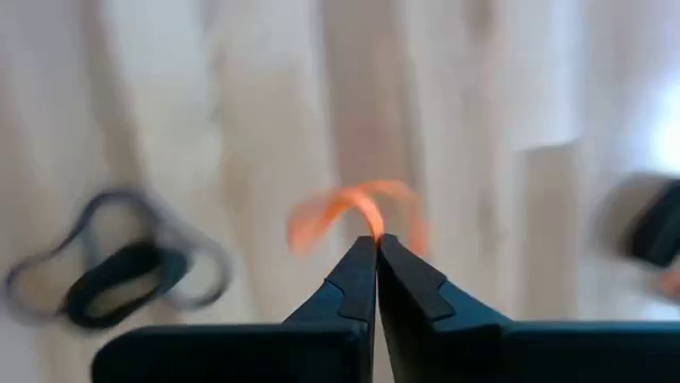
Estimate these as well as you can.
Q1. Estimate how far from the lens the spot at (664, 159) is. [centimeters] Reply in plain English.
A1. It's roughly 19.1 cm from the lens.

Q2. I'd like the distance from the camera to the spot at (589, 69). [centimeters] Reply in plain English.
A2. I'd estimate 17.6 cm.

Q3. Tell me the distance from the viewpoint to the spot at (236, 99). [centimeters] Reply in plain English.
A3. The spot at (236, 99) sits about 15.8 cm away.

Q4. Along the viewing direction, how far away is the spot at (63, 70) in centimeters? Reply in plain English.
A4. It's 14.6 cm away.

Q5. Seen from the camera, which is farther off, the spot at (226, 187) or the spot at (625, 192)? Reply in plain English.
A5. The spot at (625, 192), I'd say.

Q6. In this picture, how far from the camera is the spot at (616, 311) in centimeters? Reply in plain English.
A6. It's about 20.6 cm away.

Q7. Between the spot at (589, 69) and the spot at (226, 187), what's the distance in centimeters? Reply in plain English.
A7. Just about 19.3 cm.

